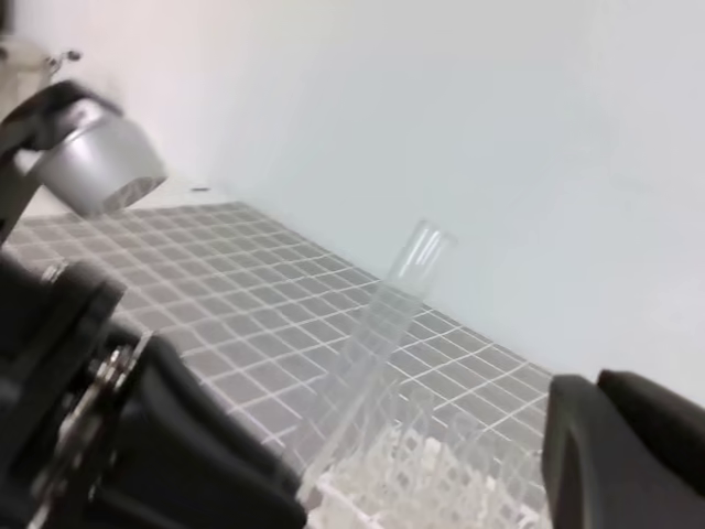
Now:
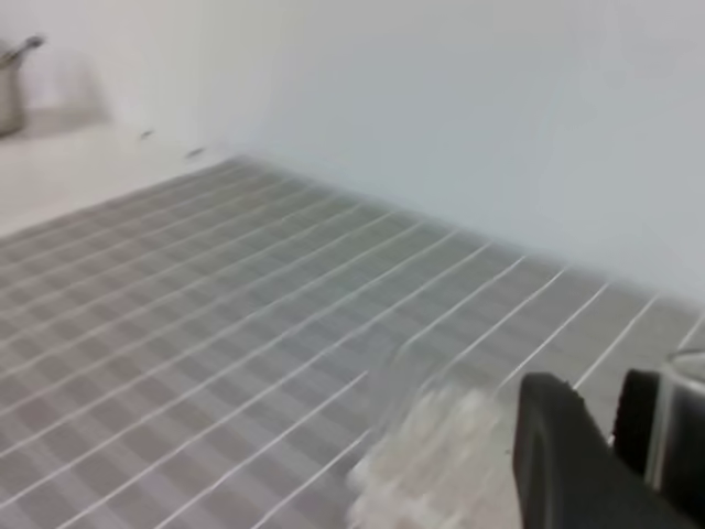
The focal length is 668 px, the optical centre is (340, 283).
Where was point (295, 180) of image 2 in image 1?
[288, 234]
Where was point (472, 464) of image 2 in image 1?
[422, 499]
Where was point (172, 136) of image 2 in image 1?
[178, 171]
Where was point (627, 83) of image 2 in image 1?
[605, 207]
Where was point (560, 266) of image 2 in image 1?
[518, 358]
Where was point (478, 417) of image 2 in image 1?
[433, 460]
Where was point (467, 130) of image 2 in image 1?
[457, 220]
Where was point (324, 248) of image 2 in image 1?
[306, 297]
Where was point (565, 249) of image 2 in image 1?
[526, 344]
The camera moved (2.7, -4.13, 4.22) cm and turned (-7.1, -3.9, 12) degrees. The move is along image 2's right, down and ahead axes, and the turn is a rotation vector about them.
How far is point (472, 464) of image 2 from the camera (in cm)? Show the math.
Same point in image 1: (422, 499)
Lens distortion: small
Without the rotation = (422, 499) rotated by (7.1, 3.9, -12) degrees = (499, 388)
Parallax in y = 388 - 464 = -76 px
Pixels from centre = 388 - 283 = 105 px
Depth = (focal length · move down - pixels from centre · move ahead) / parallax = (668 · (-4.13) - 105 · 4.22) / (-76) = (-2758.84 - 443.1) / (-76) = -3201.94 / (-76) = 42.1 cm
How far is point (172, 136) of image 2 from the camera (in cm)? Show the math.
Same point in image 1: (178, 171)
Lens distortion: small
Without the rotation = (178, 171) rotated by (7.1, 3.9, -12) degrees = (193, 119)
Parallax in x = 193 - 172 = 21 px
Pixels from centre = 193 - 340 = -147 px
Depth = (focal length · move right - pixels from centre · move ahead) / parallax = (668 · 2.7 - (-147) · 4.22) / 21 = (1803.6 - (-620.34)) / 21 = 2423.94 / 21 = 115.4 cm
